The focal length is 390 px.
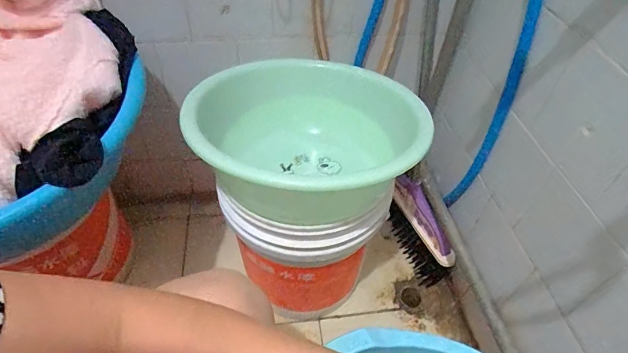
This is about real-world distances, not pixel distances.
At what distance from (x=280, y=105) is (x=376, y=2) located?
0.255 m

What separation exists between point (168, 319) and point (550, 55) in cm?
56.5

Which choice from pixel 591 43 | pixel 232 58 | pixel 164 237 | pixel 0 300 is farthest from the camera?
pixel 164 237

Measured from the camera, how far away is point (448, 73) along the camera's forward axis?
772mm

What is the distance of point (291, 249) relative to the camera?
59.1cm

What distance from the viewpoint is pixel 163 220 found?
972 millimetres

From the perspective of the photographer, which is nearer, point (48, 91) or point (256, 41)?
point (48, 91)

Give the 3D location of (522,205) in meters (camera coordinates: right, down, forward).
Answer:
(0.338, 0.047, 0.633)

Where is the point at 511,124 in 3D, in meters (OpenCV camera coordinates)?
(0.317, -0.084, 0.627)

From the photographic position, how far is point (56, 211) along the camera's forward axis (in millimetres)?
446

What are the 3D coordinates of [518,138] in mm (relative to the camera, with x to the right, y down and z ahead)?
(324, -60, 619)

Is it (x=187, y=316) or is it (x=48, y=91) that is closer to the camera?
(x=187, y=316)

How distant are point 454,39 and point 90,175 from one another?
0.644 m

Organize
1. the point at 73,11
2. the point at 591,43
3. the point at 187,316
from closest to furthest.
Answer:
the point at 187,316
the point at 591,43
the point at 73,11

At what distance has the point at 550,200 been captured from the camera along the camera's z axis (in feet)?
1.853

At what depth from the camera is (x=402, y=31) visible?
0.741 metres

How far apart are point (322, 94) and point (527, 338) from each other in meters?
0.531

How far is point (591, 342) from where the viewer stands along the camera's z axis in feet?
1.668

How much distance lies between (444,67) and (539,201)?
1.042 feet

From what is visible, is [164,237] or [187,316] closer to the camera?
[187,316]

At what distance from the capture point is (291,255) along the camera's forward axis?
1.984 ft

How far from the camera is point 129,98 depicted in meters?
0.502

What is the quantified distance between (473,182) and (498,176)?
0.073 m
